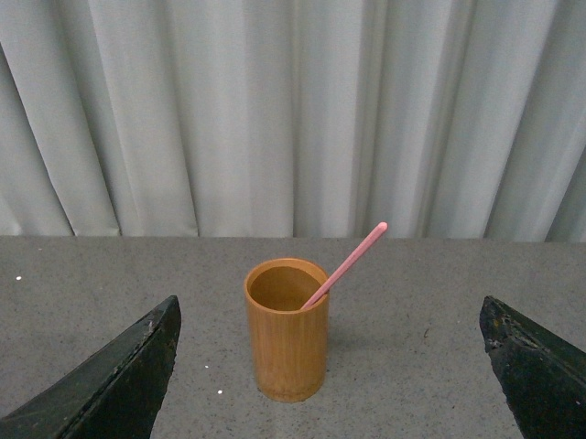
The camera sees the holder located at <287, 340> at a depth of 13.0 inches.
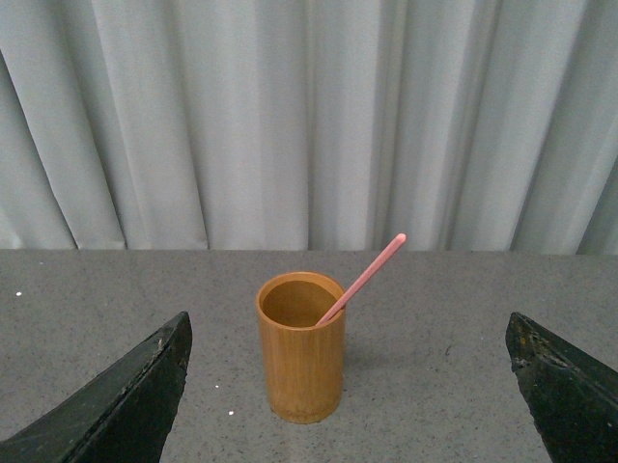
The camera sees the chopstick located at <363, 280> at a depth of 11.9 inches.
